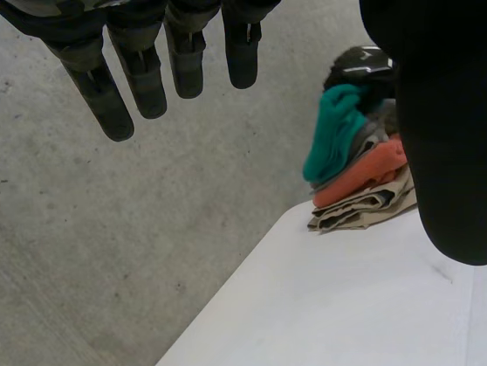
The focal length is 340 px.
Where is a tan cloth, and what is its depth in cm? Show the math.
Location: (377, 204)
Edges: (357, 194), (371, 224)
Size in the image = sqrt((371 - 357)^2 + (224 - 194)^2) = 33 px
Physical size ≈ 6.1 cm
Distance = focal length * physical size / size in the image = 340 * 6.1 / 33 = 62.8 cm
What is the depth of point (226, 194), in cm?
90.4
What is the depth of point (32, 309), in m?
0.552
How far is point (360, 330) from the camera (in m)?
0.411
